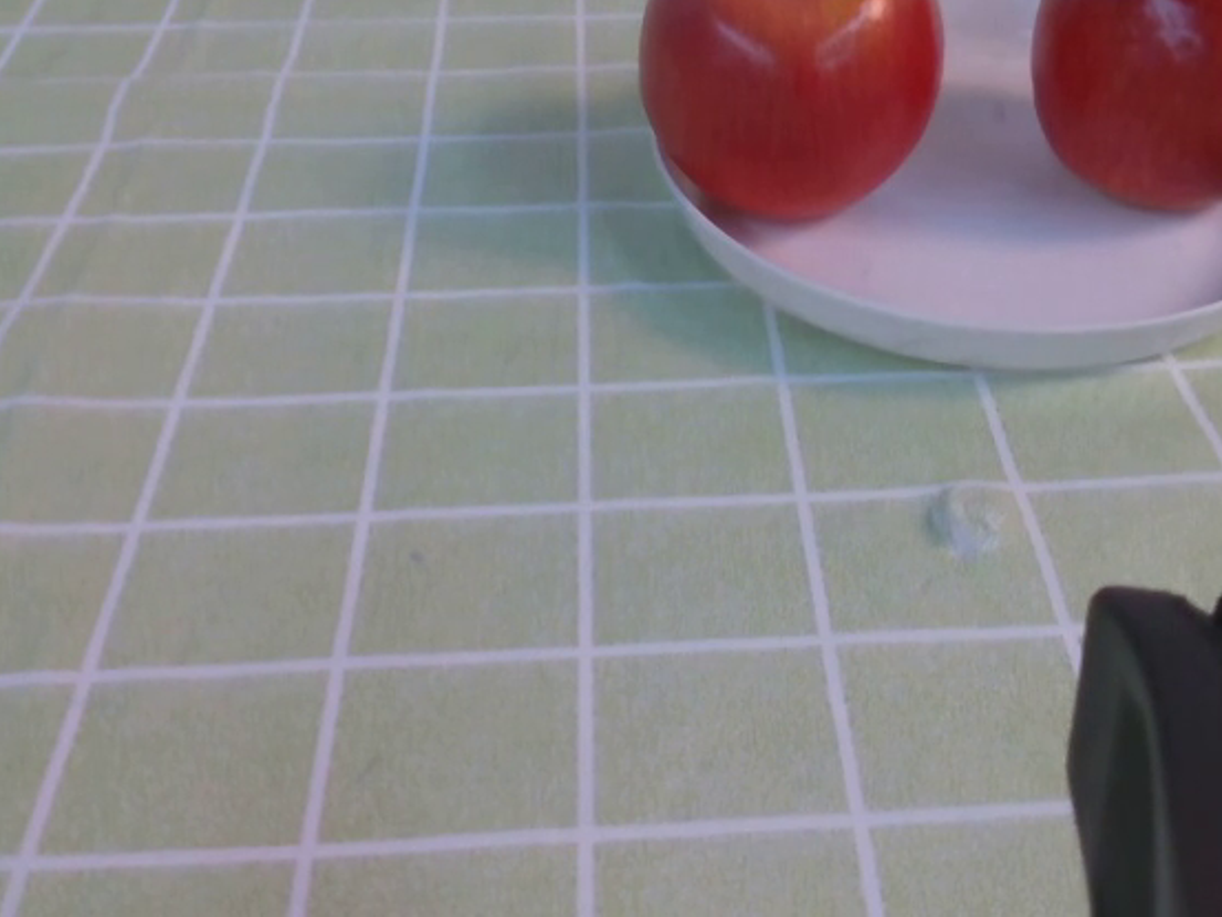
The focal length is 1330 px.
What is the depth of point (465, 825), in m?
0.236
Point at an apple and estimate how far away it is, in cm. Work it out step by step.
Position in the image: (792, 23)
Edge pixels: (639, 53), (942, 53)
Size in the image = 942 - 639 = 303 px
True size ~ 7.7 cm
Depth = focal length * true size / size in the image = 1330 * 7.7 / 303 = 33.8 cm
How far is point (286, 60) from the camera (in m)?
0.447
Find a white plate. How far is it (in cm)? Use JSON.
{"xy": [984, 259], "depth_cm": 35.7}
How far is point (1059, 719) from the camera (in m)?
0.251
